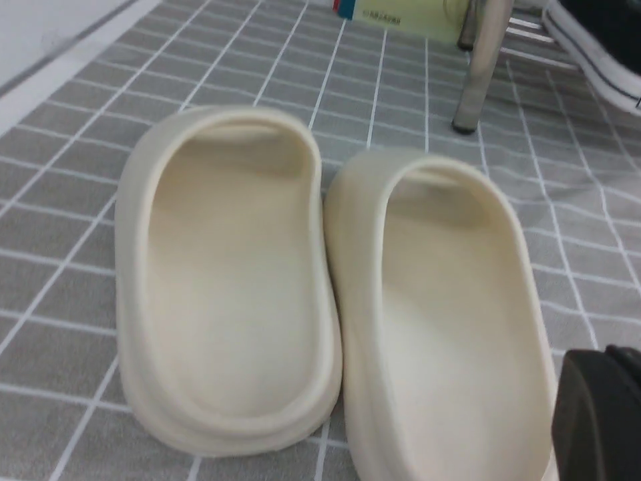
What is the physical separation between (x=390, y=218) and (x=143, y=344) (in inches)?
6.53

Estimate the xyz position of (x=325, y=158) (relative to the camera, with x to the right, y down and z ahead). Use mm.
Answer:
(4, -60, 444)

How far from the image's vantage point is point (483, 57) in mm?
481

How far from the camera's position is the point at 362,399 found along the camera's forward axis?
0.802 feet

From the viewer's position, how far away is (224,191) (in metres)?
0.34

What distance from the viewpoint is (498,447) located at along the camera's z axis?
9.53 inches

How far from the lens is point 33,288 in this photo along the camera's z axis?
0.30m

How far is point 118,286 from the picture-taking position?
270mm

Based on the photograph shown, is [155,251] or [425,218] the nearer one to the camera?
[155,251]

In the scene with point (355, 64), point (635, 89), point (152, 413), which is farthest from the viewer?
point (355, 64)

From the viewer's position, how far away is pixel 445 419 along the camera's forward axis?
9.84 inches

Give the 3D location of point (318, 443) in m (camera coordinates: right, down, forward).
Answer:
(-0.001, 0.085, 0.253)

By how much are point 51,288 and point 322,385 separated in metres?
0.15

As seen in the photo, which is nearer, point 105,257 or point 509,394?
point 509,394

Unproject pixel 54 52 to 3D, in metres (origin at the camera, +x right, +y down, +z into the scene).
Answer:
(-0.210, -0.149, 0.499)

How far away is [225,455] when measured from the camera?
238 millimetres

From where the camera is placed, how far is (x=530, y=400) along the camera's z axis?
25.4 cm

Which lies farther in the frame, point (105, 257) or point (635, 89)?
point (635, 89)

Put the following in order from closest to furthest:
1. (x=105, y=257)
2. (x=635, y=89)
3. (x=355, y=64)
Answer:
(x=105, y=257) < (x=635, y=89) < (x=355, y=64)

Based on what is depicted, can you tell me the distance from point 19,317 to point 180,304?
74 millimetres

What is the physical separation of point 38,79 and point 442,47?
0.42 metres

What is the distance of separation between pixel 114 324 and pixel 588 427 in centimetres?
23.9

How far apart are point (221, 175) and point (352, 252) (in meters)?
0.10
